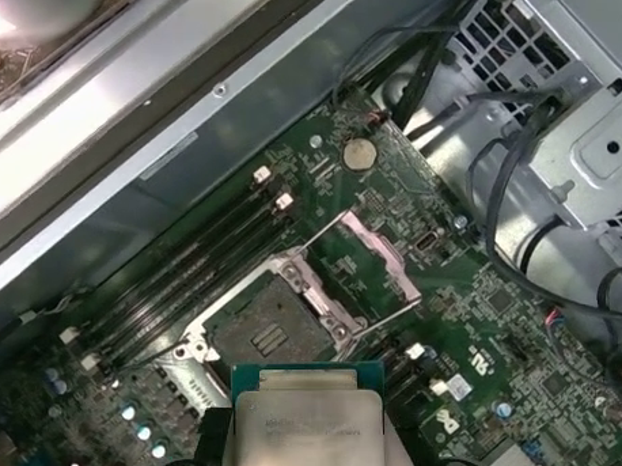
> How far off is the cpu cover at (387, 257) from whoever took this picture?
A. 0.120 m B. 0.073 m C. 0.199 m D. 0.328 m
D
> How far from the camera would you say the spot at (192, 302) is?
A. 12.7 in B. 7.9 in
A
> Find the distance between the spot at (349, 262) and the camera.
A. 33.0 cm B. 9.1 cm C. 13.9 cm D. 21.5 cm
A
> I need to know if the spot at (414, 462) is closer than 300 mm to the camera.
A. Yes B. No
A
